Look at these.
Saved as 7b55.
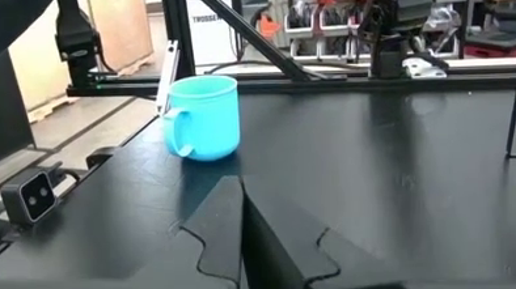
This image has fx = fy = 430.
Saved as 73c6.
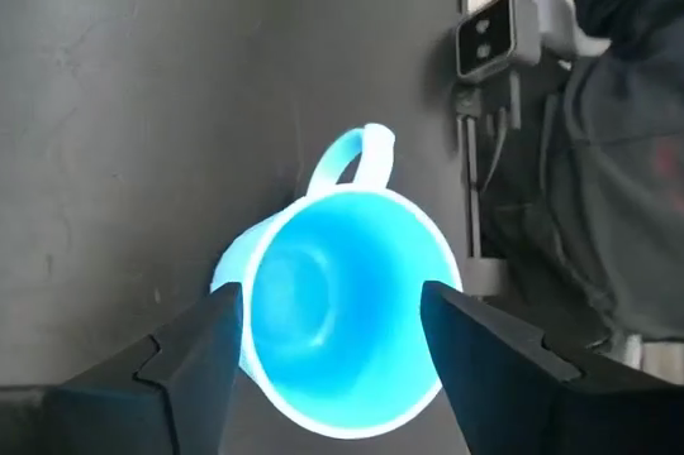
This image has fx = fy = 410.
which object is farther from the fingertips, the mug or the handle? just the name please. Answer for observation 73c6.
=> the mug
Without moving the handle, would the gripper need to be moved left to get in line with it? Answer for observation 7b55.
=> yes
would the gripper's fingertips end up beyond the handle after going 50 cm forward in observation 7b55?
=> yes
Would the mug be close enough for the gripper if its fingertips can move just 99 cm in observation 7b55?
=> yes
